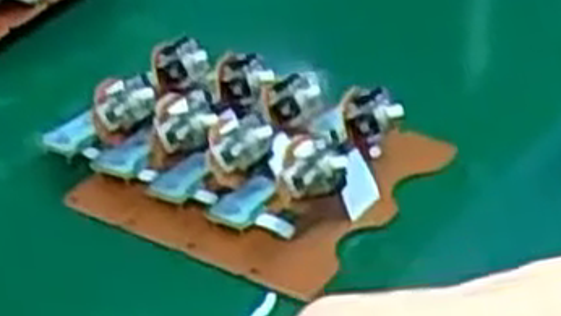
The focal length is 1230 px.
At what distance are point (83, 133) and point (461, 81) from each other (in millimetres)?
1128

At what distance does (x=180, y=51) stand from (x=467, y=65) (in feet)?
3.507

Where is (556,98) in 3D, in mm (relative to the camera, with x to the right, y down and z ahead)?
(392, -85, 1763)

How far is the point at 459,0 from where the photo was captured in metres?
1.419

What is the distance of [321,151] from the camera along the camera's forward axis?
469 millimetres

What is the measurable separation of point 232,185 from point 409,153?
0.089m

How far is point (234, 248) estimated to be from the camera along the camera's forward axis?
19.04 inches

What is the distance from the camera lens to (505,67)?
1.641m

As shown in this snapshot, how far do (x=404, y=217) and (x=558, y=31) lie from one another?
3.921 ft

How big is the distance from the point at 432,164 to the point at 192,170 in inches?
4.22

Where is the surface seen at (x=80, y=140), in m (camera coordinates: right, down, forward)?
(-0.088, -0.008, 0.538)

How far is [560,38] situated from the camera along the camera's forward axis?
1.659 meters

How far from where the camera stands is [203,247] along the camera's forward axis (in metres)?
0.484

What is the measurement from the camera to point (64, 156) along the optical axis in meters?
0.538

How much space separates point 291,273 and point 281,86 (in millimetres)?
90

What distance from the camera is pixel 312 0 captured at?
47.10 inches

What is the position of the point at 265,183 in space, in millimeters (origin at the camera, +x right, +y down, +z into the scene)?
(-6, 11, 500)

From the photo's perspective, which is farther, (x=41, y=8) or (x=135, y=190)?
(x=41, y=8)

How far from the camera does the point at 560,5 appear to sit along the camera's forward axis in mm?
1587
